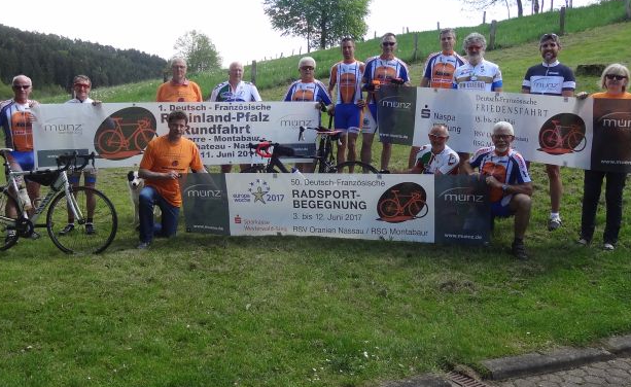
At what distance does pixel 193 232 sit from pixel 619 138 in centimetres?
534

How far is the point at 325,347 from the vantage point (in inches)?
191

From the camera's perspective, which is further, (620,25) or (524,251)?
(620,25)

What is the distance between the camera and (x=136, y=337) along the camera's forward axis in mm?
4945

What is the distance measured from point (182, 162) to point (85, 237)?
4.84 feet

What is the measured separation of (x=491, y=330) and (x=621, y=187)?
3082 mm

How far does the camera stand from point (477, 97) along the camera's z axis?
7980 mm

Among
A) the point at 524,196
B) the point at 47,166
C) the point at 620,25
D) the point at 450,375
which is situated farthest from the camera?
the point at 620,25

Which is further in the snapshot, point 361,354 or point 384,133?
point 384,133

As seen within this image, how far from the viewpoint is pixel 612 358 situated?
4975mm

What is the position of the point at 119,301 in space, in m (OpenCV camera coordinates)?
(-1.82, 1.00, 5.63)

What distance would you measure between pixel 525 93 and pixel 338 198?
2.80 meters

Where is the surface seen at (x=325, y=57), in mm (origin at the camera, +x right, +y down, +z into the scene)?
(558, -7367, 32473)

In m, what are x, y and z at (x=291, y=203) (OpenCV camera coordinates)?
(-0.29, 0.12, 7.53)

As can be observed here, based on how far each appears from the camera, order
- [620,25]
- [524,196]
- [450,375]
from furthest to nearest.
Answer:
[620,25] → [524,196] → [450,375]

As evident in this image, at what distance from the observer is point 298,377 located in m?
4.42

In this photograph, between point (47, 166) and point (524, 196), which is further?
point (47, 166)

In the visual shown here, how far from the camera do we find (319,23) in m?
55.1

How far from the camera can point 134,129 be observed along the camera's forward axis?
8.61m

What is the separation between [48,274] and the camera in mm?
6273

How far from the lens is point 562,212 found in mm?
8311

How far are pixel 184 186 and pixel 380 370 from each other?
3.91m

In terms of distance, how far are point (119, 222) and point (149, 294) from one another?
2939 mm
